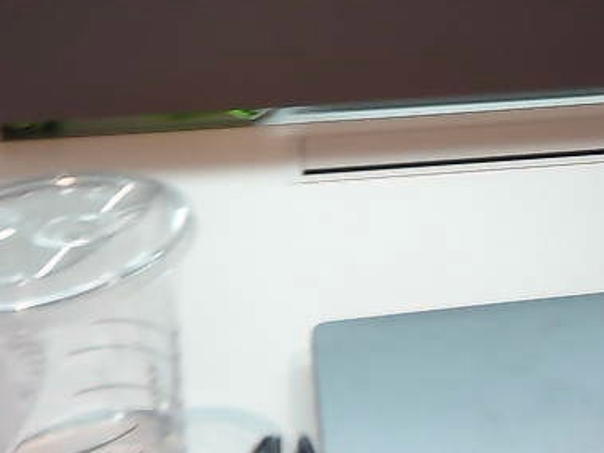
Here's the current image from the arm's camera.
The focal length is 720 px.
### Range to the coffee cup @ (x=43, y=356) (centimeters)?
Roughly 23.0cm.

### Is the laptop @ (x=600, y=415) nearer the camera than the point at (x=453, y=319), or is it the reverse?
The laptop @ (x=600, y=415).

### Is the point at (x=584, y=75) or the point at (x=155, y=441) the nearer one?
The point at (x=155, y=441).

### How much depth separates the point at (x=45, y=412) from the point at (x=85, y=13) (centimeters)?
Roughly 44.7cm.

